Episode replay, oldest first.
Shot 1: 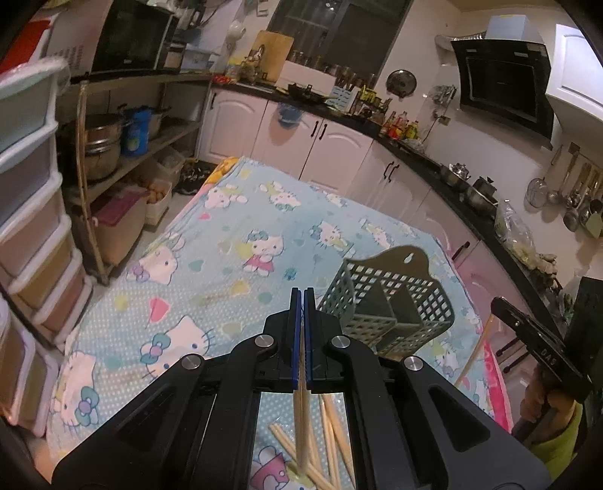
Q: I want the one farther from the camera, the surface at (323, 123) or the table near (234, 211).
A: The surface at (323, 123).
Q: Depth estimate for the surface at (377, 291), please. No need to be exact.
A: ~287 millimeters.
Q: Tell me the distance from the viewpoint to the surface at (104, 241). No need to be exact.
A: ~623 millimeters.
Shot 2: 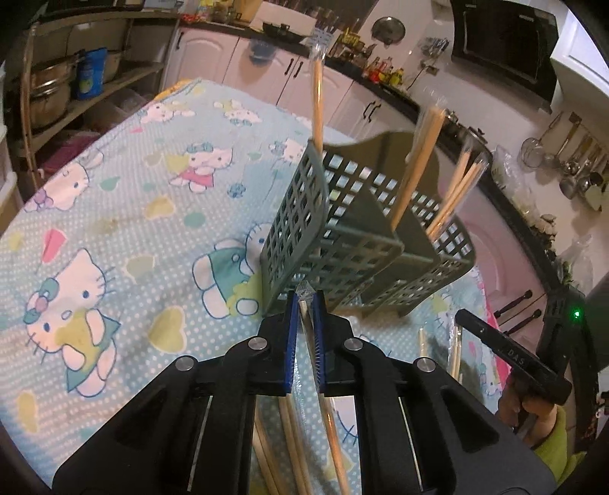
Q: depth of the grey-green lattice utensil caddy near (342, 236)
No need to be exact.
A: ~127 millimeters.
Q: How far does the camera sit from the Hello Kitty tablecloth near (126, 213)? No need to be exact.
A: ~177 millimeters.
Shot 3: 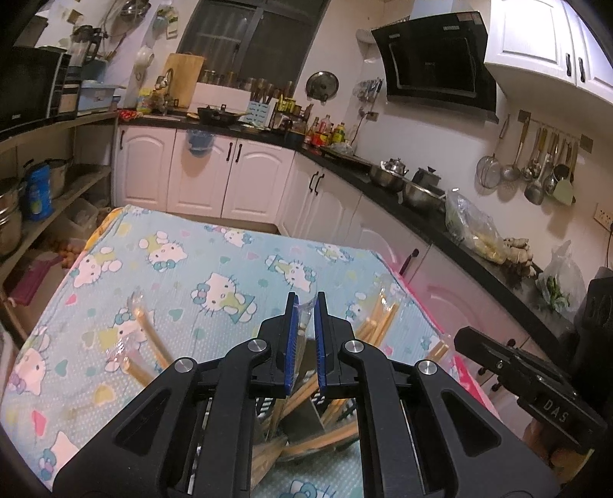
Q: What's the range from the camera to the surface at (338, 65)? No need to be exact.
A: ~1725 millimeters.
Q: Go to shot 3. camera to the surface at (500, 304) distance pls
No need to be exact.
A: ~388 millimeters.
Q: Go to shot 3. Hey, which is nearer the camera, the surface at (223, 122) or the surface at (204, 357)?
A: The surface at (204, 357).
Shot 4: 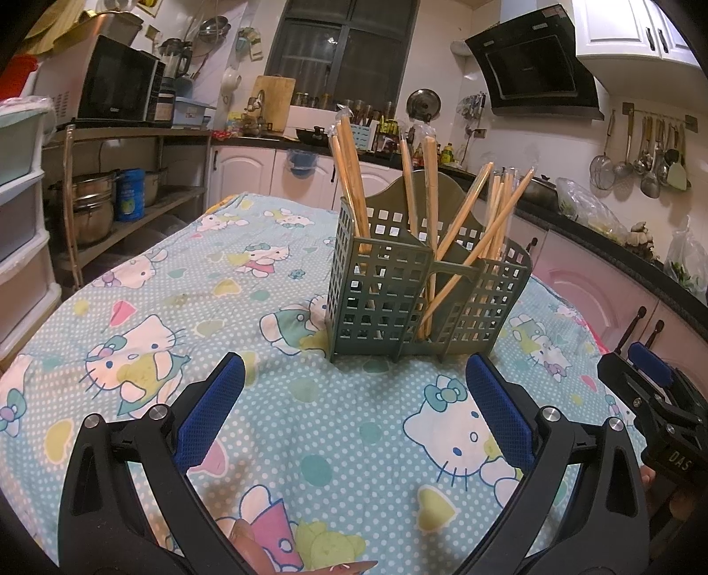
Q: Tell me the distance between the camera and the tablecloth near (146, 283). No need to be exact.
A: ~245 millimeters.
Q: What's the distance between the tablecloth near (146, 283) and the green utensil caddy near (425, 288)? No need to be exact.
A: ~296 millimeters.
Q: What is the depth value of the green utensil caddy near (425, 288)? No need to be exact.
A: ~226 millimeters.
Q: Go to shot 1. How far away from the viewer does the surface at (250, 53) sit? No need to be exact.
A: ~1303 millimeters.
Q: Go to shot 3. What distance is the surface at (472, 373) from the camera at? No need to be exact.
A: ~416 millimeters.
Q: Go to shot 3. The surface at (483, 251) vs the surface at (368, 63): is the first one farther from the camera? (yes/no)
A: No.
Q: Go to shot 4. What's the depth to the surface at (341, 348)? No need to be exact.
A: ~225 millimeters.
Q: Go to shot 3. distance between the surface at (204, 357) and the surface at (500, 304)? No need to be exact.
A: ~590 millimeters.
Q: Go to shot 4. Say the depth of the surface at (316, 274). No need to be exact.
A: ~355 millimeters.
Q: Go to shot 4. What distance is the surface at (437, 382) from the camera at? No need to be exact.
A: ~219 millimeters.
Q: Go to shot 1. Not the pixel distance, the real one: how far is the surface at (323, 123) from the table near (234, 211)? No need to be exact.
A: ~1316 millimeters.
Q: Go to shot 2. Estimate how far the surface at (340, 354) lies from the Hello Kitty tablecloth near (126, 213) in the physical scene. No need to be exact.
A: ~221 millimeters.
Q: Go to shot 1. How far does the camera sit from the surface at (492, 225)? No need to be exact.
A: ~624 millimeters.
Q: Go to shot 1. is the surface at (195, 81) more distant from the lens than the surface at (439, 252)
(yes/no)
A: Yes.
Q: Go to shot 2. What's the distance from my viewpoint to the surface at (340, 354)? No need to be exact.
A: ~77 millimeters.
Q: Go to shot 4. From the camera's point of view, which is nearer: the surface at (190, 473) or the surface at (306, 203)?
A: The surface at (190, 473).
